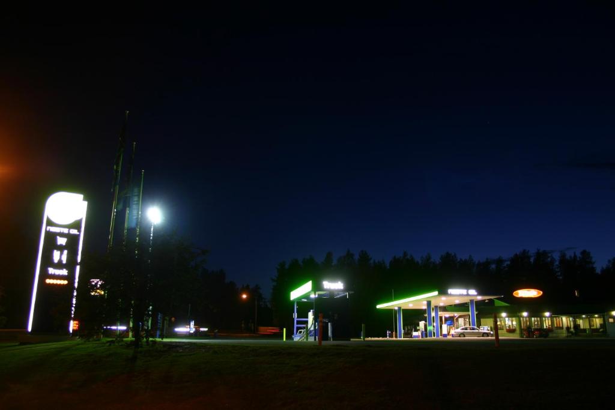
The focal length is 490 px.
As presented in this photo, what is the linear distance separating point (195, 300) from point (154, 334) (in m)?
2.65

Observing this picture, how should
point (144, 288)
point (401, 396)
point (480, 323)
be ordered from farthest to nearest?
point (480, 323), point (144, 288), point (401, 396)

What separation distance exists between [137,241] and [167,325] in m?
20.5

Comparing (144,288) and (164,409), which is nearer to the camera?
(164,409)

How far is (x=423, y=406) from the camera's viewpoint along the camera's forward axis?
12211mm

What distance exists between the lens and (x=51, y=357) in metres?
22.7

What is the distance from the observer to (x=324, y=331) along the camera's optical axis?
35.5m

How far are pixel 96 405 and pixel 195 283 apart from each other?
10.7 metres

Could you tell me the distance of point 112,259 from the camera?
79.3ft

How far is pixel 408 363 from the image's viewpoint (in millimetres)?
16078

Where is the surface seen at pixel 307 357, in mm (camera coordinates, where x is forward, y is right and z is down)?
(18422, 11, 5717)

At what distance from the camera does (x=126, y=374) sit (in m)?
18.1

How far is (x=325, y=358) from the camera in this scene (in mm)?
17953

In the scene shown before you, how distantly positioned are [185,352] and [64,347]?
946cm

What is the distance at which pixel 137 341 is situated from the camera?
917 inches

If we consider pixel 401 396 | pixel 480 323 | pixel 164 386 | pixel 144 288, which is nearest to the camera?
pixel 401 396

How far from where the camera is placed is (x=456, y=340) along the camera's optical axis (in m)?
32.1

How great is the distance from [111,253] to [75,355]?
497cm

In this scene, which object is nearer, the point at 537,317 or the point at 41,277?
the point at 41,277

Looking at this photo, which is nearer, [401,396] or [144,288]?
[401,396]

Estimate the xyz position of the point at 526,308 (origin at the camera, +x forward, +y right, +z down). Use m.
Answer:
(54.97, 24.48, 11.62)

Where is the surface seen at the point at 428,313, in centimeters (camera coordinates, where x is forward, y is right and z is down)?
(4944, 1217, 1093)

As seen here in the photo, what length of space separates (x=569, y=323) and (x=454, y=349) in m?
43.9
